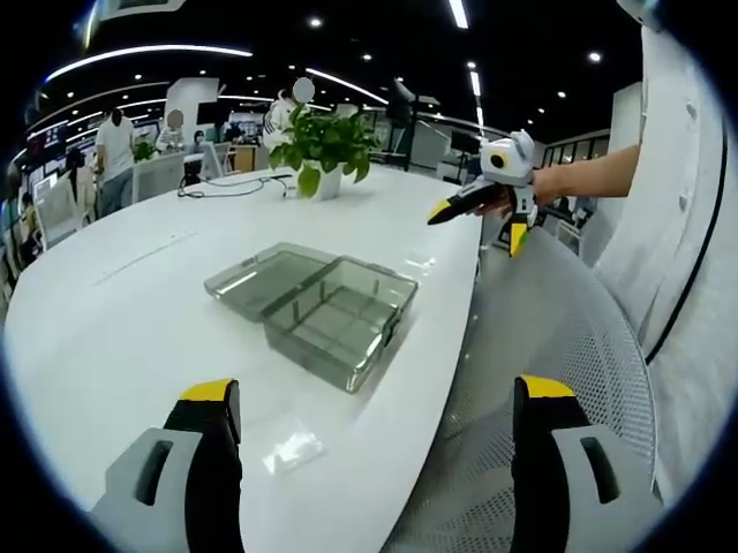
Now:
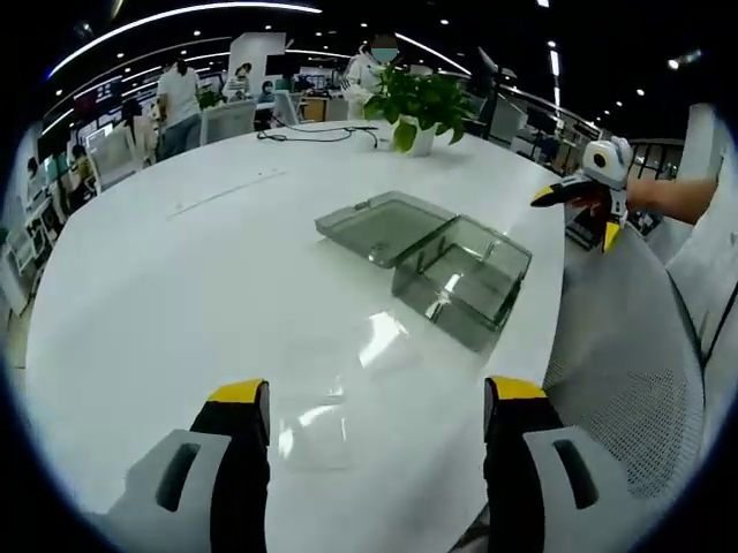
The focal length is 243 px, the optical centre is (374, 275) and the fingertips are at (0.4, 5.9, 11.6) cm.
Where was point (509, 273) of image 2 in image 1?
[393, 307]
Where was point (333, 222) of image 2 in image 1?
[220, 282]
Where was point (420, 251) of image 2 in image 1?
[293, 301]
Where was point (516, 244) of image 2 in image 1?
[399, 276]
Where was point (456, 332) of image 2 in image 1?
[331, 377]
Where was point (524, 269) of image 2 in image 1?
[405, 300]
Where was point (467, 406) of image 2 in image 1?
[344, 449]
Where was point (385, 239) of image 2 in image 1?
[264, 293]
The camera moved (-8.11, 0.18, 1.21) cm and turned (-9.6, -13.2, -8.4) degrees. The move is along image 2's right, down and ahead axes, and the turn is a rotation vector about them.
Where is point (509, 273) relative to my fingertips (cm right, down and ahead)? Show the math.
Match in image 1: (393, 307)
Lens distortion: too large to triangulate
Depth ≈ 29.5 cm
Right of the camera ≈ 18.4 cm
Down from the camera ≈ -0.2 cm
Offset = (right, down, depth) - fingertips = (18.4, -0.2, 29.5) - (0.4, 5.9, 11.6) = (18.0, -6.1, 17.9) cm
Between the fingers? no
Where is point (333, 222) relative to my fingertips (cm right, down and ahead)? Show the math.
Match in image 1: (220, 282)
Lens distortion: too large to triangulate
Depth ≈ 29.6 cm
Right of the camera = (x - centre x) × depth / focal length = (333 - 374) × 29.6 / 243 = -5.0 cm
Down from the camera = (y - centre y) × depth / focal length = (222 - 275) × 29.6 / 243 = -6.5 cm
Offset = (right, down, depth) - fingertips = (-5.0, -6.5, 29.6) - (0.4, 5.9, 11.6) = (-5.4, -12.4, 18.0) cm
Between the fingers? no
